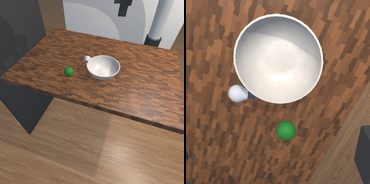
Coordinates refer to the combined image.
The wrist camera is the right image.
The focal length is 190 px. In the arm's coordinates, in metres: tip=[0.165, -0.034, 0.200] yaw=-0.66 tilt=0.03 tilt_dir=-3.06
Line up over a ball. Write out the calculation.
Ball: pixel (286, 130)
Spot straight below the gripper: (291, 42)
Error right in the picture ≈ -0.007 m
Error up in the picture ≈ -0.170 m
Picture right, in the arm's axes = (cos(yaw), sin(yaw)) = (cos(-0.66), sin(-0.66)) = (0.790, -0.613)
Picture up, in the arm's axes = (-sin(yaw), cos(yaw)) = (0.613, 0.790)
Move = error right × picture right + error up × picture up = -0.007 × (0.790, -0.613) + (-0.170) × (0.613, 0.790) = (-0.110, -0.130) m
New position = tip + move = (0.165, -0.034) + (-0.110, -0.130) = (0.055, -0.164) m
Length of the move = √((-0.110)² + (-0.130)²) = 0.170 m
Lined up already (within 0.02 m)? 0.170 ≥ 0.02, so no
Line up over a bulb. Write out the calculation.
Bulb: pixel (240, 94)
Spot straight below the gripper: (291, 42)
Error right in the picture ≈ -0.095 m
Error up in the picture ≈ -0.093 m
Picture right, in the arm's axes = (cos(yaw), sin(yaw)) = (cos(-0.66), sin(-0.66)) = (0.790, -0.613)
Picture up, in the arm's axes = (-sin(yaw), cos(yaw)) = (0.613, 0.790)
Move = error right × picture right + error up × picture up = -0.095 × (0.790, -0.613) + (-0.093) × (0.613, 0.790) = (-0.132, -0.015) m
New position = tip + move = (0.165, -0.034) + (-0.132, -0.015) = (0.033, -0.049) m
Length of the move = √((-0.132)² + (-0.015)²) = 0.133 m
Lined up already (within 0.02 m)? 0.133 ≥ 0.02, so no
